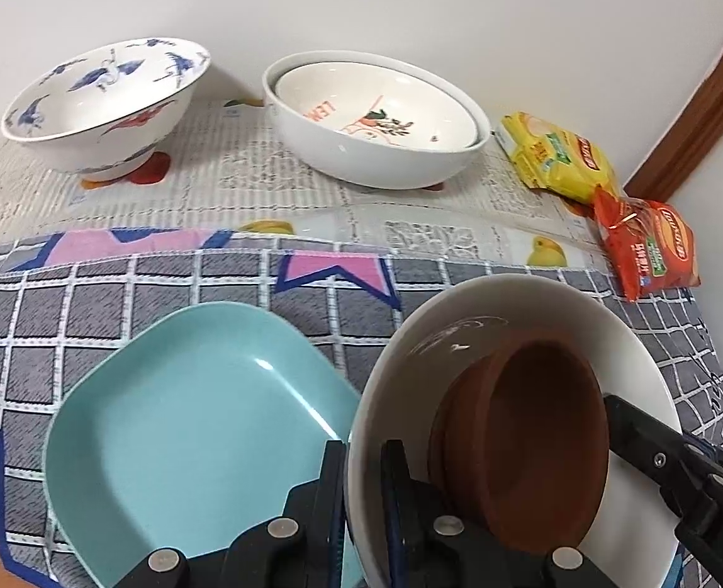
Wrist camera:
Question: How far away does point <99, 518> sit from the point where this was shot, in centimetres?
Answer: 11.7 centimetres

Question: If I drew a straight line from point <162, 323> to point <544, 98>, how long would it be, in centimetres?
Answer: 51.2 centimetres

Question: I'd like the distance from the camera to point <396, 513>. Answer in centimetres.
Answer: 7.6 centimetres

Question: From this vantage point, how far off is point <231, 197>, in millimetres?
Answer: 279 millimetres

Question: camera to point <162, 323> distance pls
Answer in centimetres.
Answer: 16.3 centimetres

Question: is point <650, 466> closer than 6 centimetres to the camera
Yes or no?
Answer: no

